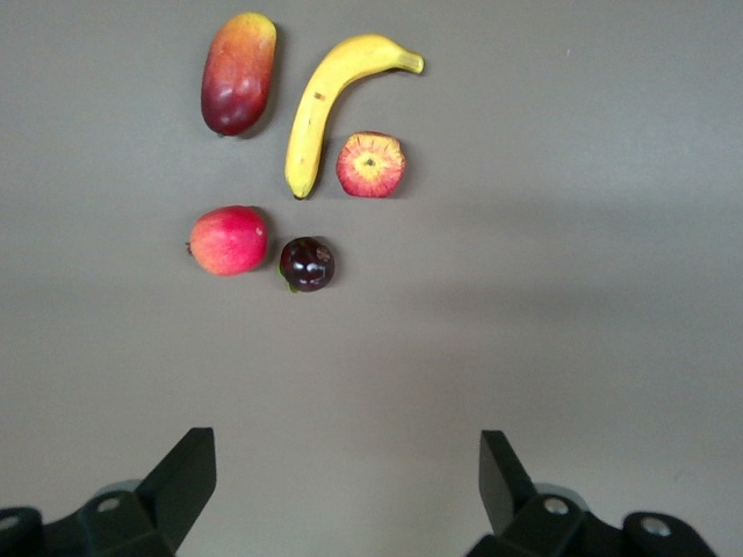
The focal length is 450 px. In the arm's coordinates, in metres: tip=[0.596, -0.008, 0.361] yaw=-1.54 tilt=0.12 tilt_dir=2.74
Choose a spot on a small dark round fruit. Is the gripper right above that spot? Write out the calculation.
Small dark round fruit: pixel (305, 263)
Going straight down, the gripper lands at: (382, 275)
Offset right in the image ~ -0.078 m
Offset up in the image ~ 0.021 m
Image right, in the arm's axes = (cos(yaw), sin(yaw)) = (cos(-1.54), sin(-1.54)) = (0.031, -1.000)
Image up, in the arm's axes = (-sin(yaw), cos(yaw)) = (1.000, 0.031)
Move = offset right * image right + offset up * image up = -0.078 * (0.031, -1.000) + 0.021 * (1.000, 0.031) = (0.019, 0.079) m
Goal = tip + move = (0.596, -0.008) + (0.019, 0.079) = (0.615, 0.071) m
Length of the move = sqrt(0.019**2 + 0.079**2) = 0.081 m
Lined up (within 0.02 m)? 0.081 >= 0.02, so no
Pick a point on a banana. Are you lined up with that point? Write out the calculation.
Banana: pixel (360, 57)
Going straight down, the gripper lands at: (382, 275)
Offset right in the image ~ -0.016 m
Offset up in the image ~ 0.226 m
Image right, in the arm's axes = (cos(yaw), sin(yaw)) = (cos(-1.54), sin(-1.54)) = (0.031, -1.000)
Image up, in the arm's axes = (-sin(yaw), cos(yaw)) = (1.000, 0.031)
Move = offset right * image right + offset up * image up = -0.016 * (0.031, -1.000) + 0.226 * (1.000, 0.031) = (0.226, 0.023) m
Goal = tip + move = (0.596, -0.008) + (0.226, 0.023) = (0.822, 0.015) m
Length of the move = sqrt(0.226**2 + 0.023**2) = 0.227 m
Lined up (within 0.02 m)? 0.227 >= 0.02, so no
